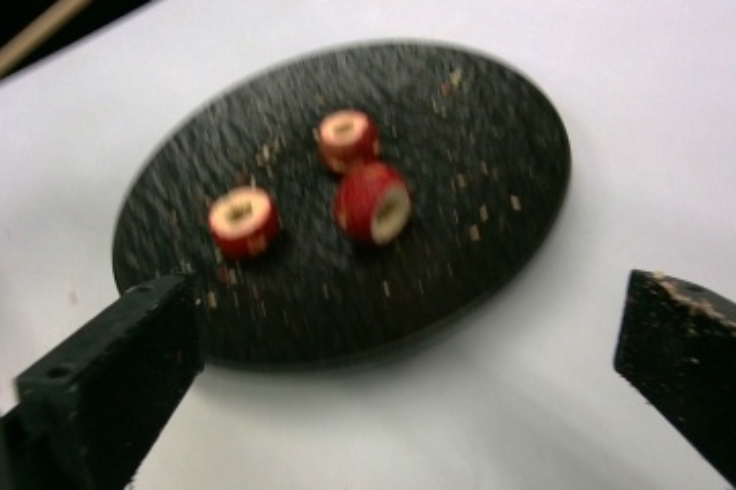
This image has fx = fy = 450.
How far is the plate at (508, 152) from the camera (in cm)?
19.1
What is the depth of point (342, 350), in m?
0.146
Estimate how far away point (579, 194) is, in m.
0.191
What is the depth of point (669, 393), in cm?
7.7
